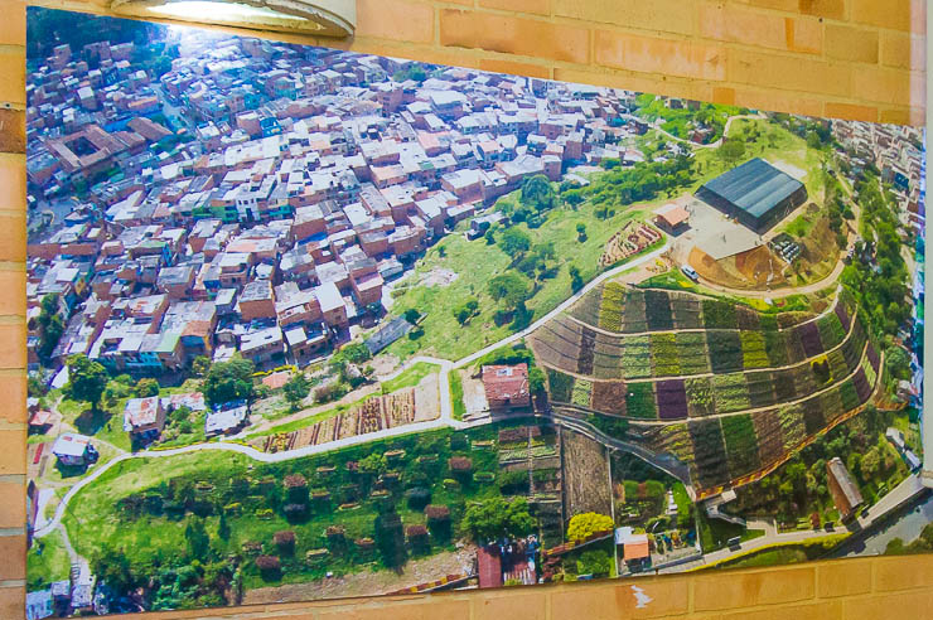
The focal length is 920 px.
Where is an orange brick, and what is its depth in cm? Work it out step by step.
Position in the image: (513, 35)
Endpoints: (440, 24), (588, 45)
Apparent size = √((588 − 440)² + (45 − 24)²) = 149 px
Actual size ≈ 22.0 cm
Distance from the camera = focal length × actual size ÷ apparent size = 920 × 22.0 ÷ 149 = 135.8 cm
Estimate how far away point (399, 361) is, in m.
1.245
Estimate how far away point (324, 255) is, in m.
1.229
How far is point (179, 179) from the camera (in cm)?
117.0
